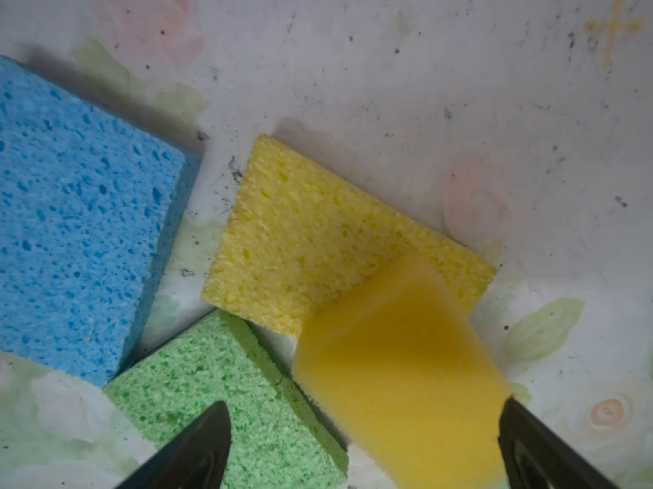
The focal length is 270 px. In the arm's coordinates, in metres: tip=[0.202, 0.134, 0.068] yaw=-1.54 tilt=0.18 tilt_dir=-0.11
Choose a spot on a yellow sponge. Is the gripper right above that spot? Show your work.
Yellow sponge: pixel (399, 372)
Going straight down, the gripper lands at: (359, 378)
Error right in the image ≈ 0.016 m
Error up in the image ≈ 0.003 m
Image right, in the arm's axes = (cos(yaw), sin(yaw)) = (cos(-1.54), sin(-1.54)) = (0.031, -1.000)
Image up, in the arm's axes = (-sin(yaw), cos(yaw)) = (1.000, 0.031)
Move = error right * image right + error up * image up = 0.016 * (0.031, -1.000) + 0.003 * (1.000, 0.031) = (0.003, -0.016) m
Goal = tip + move = (0.202, 0.134) + (0.003, -0.016) = (0.205, 0.118) m
Distance to move = sqrt(0.003^2 + (-0.016)^2) = 0.016 m
Lined up (within 0.02 m)? 0.016 < 0.02, so yes
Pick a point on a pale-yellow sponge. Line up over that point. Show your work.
Pale-yellow sponge: pixel (319, 236)
Going straight down, the gripper lands at: (359, 378)
Error right in the image ≈ -0.017 m
Error up in the image ≈ 0.050 m
Image right, in the arm's axes = (cos(yaw), sin(yaw)) = (cos(-1.54), sin(-1.54)) = (0.031, -1.000)
Image up, in the arm's axes = (-sin(yaw), cos(yaw)) = (1.000, 0.031)
Move = error right * image right + error up * image up = -0.017 * (0.031, -1.000) + 0.050 * (1.000, 0.031) = (0.049, 0.019) m
Goal = tip + move = (0.202, 0.134) + (0.049, 0.019) = (0.251, 0.153) m
Distance to move = sqrt(0.049^2 + 0.019^2) = 0.053 m
Lined up before moving (within 0.02 m)? 0.053 >= 0.02, so no
